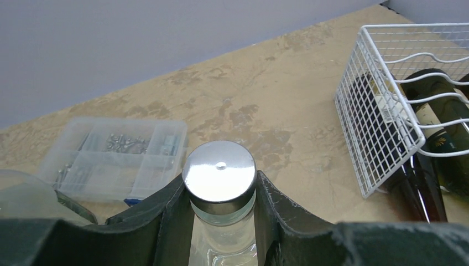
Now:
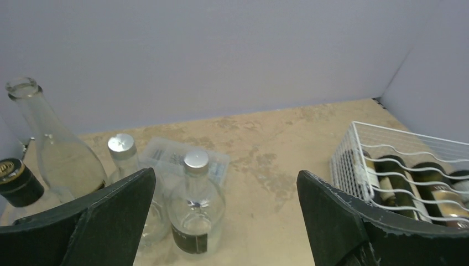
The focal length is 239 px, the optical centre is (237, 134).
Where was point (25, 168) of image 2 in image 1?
out of view
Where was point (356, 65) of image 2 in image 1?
out of view
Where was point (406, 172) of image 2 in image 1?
[456, 89]
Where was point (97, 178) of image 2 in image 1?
out of view
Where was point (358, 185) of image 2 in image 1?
[388, 125]
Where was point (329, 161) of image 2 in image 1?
[334, 98]
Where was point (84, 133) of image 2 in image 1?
out of view
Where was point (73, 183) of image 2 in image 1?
out of view
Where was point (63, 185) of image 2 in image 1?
out of view
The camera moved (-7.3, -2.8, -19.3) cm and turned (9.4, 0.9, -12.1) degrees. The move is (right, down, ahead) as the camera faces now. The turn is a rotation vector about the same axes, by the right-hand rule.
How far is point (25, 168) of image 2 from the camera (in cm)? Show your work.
Match in image 1: out of view, so can't triangulate
Depth ≈ 22.6 cm
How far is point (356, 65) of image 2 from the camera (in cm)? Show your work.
Match in image 1: out of view, so can't triangulate
Depth ≈ 79.4 cm
